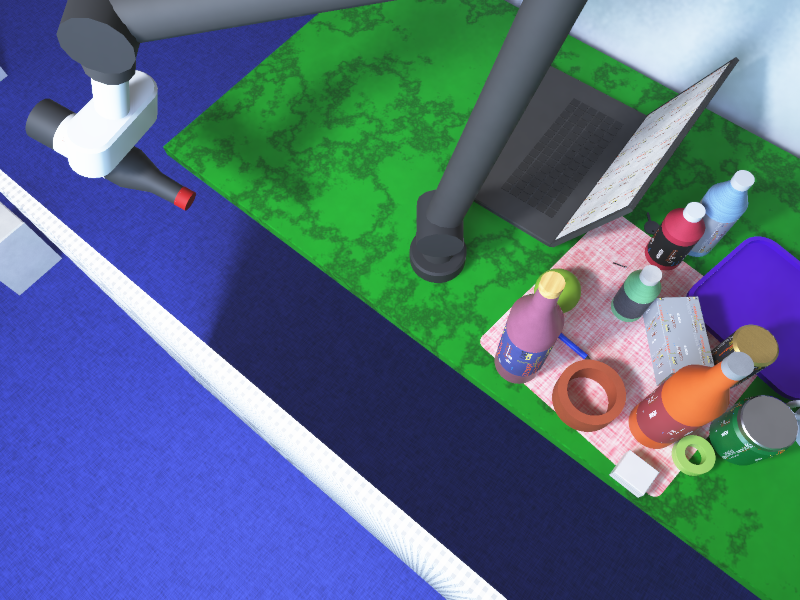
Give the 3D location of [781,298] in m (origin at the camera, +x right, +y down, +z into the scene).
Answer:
(0.653, -0.003, 1.099)

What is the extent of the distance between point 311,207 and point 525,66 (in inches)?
23.55

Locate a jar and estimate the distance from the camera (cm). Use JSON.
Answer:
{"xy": [754, 430], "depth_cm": 90.4}

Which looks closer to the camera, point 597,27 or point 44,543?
point 597,27

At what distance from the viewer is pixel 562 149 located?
122.5 cm

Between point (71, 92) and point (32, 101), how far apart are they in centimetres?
14.7

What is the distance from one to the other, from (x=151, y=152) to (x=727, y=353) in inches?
80.97

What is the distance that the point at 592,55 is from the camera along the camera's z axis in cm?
133.8

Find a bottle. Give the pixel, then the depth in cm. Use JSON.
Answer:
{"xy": [687, 401], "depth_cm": 82.7}

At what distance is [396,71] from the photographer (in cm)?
133.1

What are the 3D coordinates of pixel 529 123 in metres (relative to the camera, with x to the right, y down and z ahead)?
(0.253, -0.344, 1.254)

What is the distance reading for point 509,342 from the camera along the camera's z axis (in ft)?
3.05

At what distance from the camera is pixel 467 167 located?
856mm

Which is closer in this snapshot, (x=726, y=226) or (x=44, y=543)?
(x=726, y=226)

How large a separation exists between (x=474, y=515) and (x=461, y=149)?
1.25m

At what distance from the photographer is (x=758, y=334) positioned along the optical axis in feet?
3.10

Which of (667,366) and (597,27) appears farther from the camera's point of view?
(597,27)

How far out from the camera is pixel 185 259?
2.15 m

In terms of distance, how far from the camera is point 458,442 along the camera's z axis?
1.88 meters
